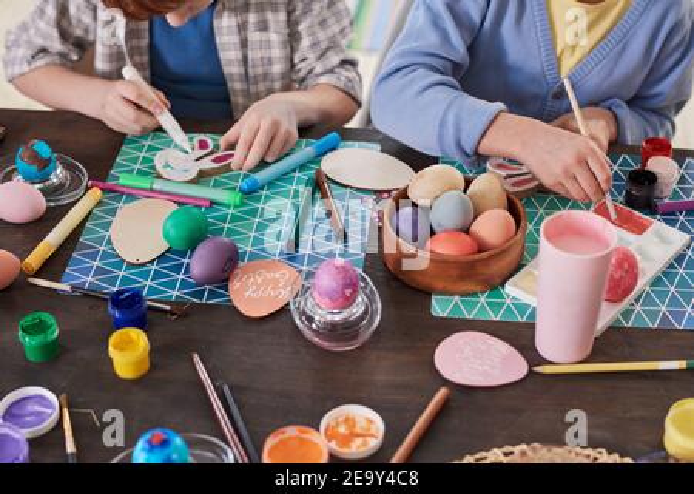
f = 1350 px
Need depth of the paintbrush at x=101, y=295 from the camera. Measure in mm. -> 1419 mm
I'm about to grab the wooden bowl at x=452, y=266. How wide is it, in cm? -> 14.5 cm
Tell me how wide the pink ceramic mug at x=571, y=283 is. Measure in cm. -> 6.4 cm
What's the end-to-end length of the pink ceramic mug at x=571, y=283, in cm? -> 14.7 cm
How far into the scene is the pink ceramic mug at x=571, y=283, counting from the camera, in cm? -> 129.0 cm
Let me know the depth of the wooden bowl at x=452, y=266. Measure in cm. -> 140.2 cm
